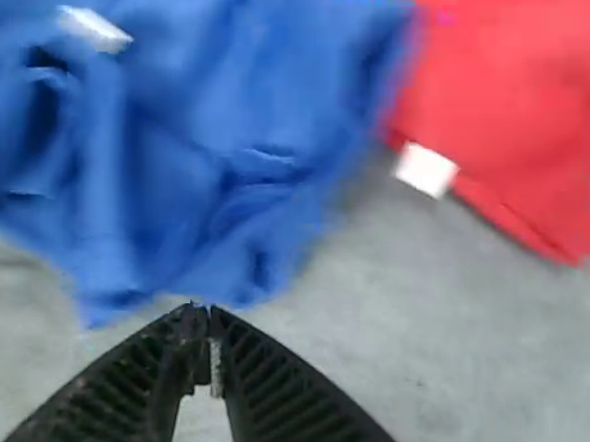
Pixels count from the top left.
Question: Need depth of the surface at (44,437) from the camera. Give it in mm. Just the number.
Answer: 87

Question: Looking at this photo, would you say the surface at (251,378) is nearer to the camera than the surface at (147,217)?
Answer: Yes

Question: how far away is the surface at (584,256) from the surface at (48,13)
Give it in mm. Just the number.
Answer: 227

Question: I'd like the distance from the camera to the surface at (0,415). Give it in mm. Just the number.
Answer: 231

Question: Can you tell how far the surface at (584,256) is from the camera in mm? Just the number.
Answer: 249

